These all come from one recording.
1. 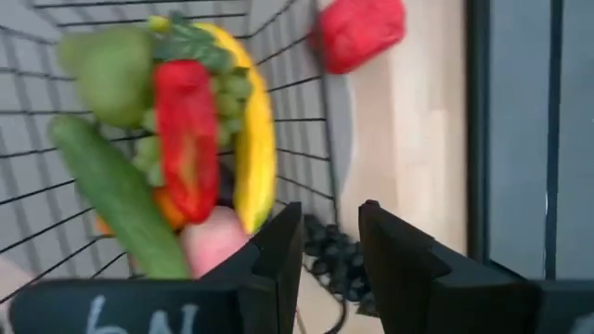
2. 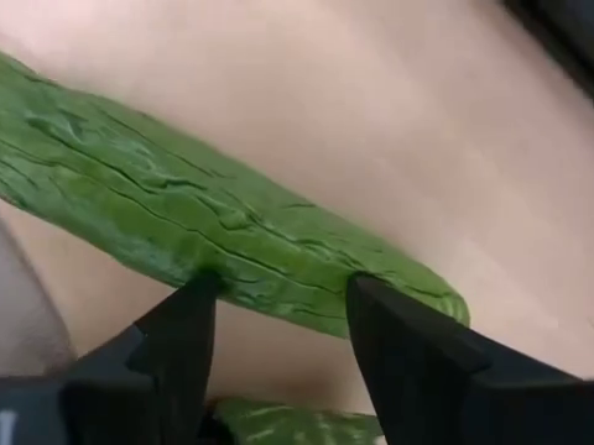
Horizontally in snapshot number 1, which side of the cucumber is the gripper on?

right

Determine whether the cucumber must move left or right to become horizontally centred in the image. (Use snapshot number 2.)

right

